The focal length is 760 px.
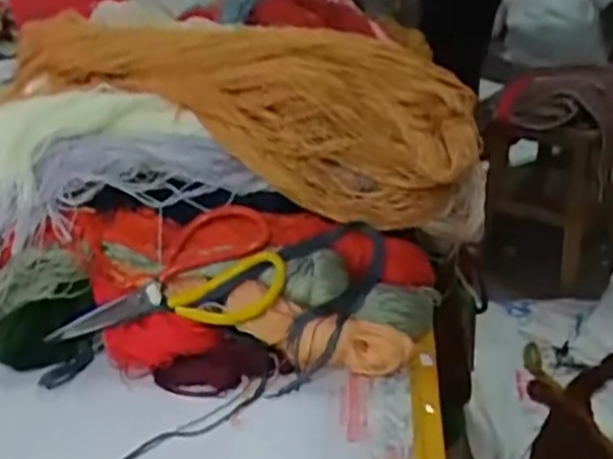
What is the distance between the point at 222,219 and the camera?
675mm

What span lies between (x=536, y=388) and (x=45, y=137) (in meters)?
1.113

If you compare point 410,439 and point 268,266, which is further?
point 268,266

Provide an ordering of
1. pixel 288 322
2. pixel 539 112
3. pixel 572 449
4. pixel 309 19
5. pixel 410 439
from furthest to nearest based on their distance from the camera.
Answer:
pixel 539 112, pixel 572 449, pixel 309 19, pixel 288 322, pixel 410 439

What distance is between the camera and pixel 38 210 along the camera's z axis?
0.680 m

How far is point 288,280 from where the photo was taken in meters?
0.643

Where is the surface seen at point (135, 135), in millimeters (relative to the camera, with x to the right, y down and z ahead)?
(-153, -84, 682)

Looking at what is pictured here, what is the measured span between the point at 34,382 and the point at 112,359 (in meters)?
0.065

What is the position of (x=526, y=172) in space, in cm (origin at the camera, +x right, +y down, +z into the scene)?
(63.0, -16.5, 217.1)

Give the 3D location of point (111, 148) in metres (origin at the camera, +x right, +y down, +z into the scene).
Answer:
(-0.176, -0.073, 0.686)

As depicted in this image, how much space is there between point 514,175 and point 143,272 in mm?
1630

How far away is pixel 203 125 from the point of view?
70.5cm

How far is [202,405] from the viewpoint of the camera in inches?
24.02

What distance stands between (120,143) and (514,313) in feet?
3.869

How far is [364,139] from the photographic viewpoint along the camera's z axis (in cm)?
66.9

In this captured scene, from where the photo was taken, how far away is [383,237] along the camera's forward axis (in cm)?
68.8

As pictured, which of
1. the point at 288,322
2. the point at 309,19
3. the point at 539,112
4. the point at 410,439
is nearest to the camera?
the point at 410,439

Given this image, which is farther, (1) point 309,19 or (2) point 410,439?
(1) point 309,19

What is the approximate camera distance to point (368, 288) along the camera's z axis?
2.185ft

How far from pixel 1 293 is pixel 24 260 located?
51 millimetres

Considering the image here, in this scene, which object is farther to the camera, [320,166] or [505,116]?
[505,116]

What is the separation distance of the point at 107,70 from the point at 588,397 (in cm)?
109.9

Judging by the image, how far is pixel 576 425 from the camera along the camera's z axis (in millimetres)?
1360
